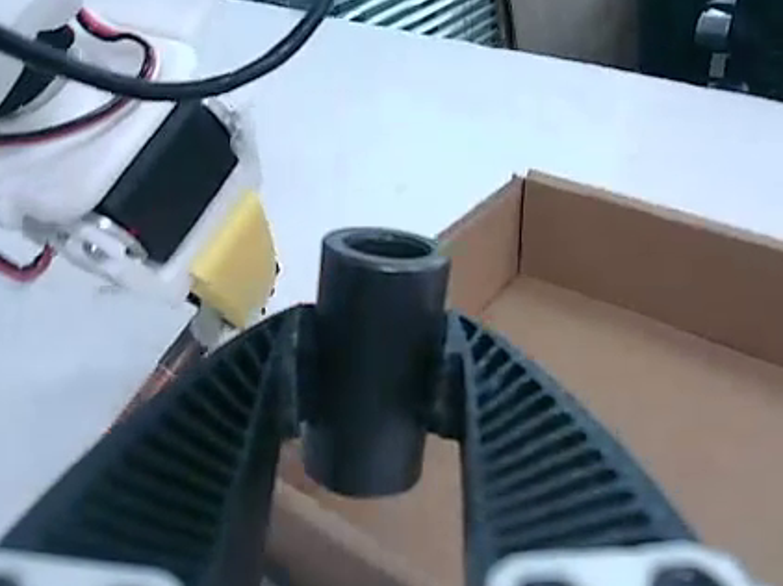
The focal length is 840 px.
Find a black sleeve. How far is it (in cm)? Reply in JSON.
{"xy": [383, 290], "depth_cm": 11.5}
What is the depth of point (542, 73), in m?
0.496
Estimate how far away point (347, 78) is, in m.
0.522
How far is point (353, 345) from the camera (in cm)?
11.8
